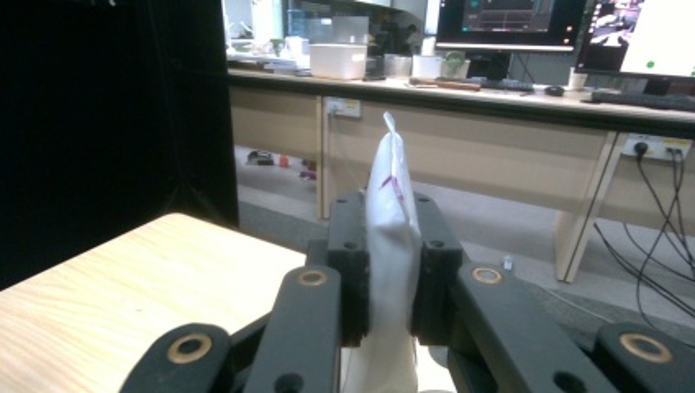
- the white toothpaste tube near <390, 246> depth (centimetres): 8
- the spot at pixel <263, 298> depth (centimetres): 47
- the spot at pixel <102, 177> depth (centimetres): 131
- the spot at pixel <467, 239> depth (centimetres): 185
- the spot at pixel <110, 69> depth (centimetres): 125
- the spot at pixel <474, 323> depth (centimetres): 6
